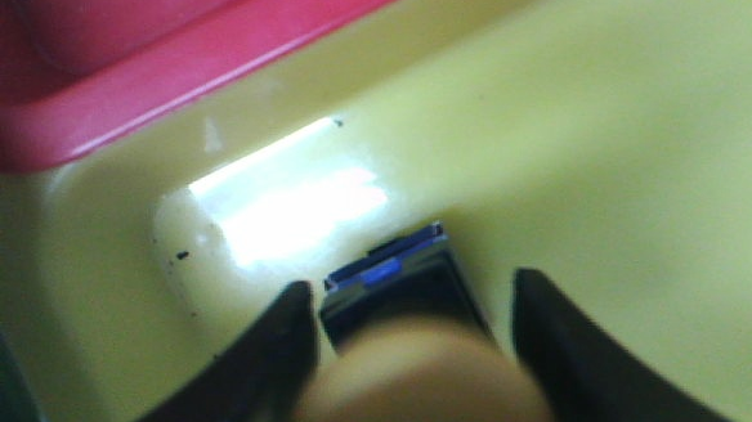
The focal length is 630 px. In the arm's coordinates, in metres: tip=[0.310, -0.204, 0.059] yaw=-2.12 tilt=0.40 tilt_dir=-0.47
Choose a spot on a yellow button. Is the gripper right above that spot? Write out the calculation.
Yellow button: at (420, 398)
Spot straight below the gripper: (424, 326)
Error right in the picture: about 0.000 m
Error up in the picture: about -0.002 m
Picture right, in the arm's axes = (cos(yaw), sin(yaw)) = (cos(-2.12), sin(-2.12)) = (-0.522, -0.853)
Picture up, in the arm's axes = (-sin(yaw), cos(yaw)) = (0.853, -0.522)
Move = error right * picture right + error up * picture up = 0.000 * (-0.522, -0.853) + (-0.002) * (0.853, -0.522) = (-0.002, 0.001) m
Goal = tip + move = (0.310, -0.204) + (-0.002, 0.001) = (0.308, -0.203) m
Distance to move = sqrt((-0.002)^2 + 0.001^2) = 0.002 m
Lined up (within 0.02 m)? 0.002 < 0.02, so yes
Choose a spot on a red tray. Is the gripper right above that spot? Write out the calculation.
Red tray: at (259, 1)
Spot straight below the gripper: (424, 326)
Error right in the picture: about -0.034 m
Error up in the picture: about 0.065 m
Picture right, in the arm's axes = (cos(yaw), sin(yaw)) = (cos(-2.12), sin(-2.12)) = (-0.522, -0.853)
Picture up, in the arm's axes = (-sin(yaw), cos(yaw)) = (0.853, -0.522)
Move = error right * picture right + error up * picture up = -0.034 * (-0.522, -0.853) + 0.065 * (0.853, -0.522) = (0.073, -0.005) m
Goal = tip + move = (0.310, -0.204) + (0.073, -0.005) = (0.383, -0.209) m
Distance to move = sqrt(0.073^2 + (-0.005)^2) = 0.073 m
Lined up (within 0.02 m)? 0.073 >= 0.02, so no
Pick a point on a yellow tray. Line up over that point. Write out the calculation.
Yellow tray: at (617, 117)
Spot straight below the gripper: (424, 326)
Error right in the picture: about 0.049 m
Error up in the picture: about 0.041 m
Picture right, in the arm's axes = (cos(yaw), sin(yaw)) = (cos(-2.12), sin(-2.12)) = (-0.522, -0.853)
Picture up, in the arm's axes = (-sin(yaw), cos(yaw)) = (0.853, -0.522)
Move = error right * picture right + error up * picture up = 0.049 * (-0.522, -0.853) + 0.041 * (0.853, -0.522) = (0.009, -0.063) m
Goal = tip + move = (0.310, -0.204) + (0.009, -0.063) = (0.319, -0.267) m
Distance to move = sqrt(0.009^2 + (-0.063)^2) = 0.064 m
Lined up before the move (within 0.02 m)? 0.064 >= 0.02, so no
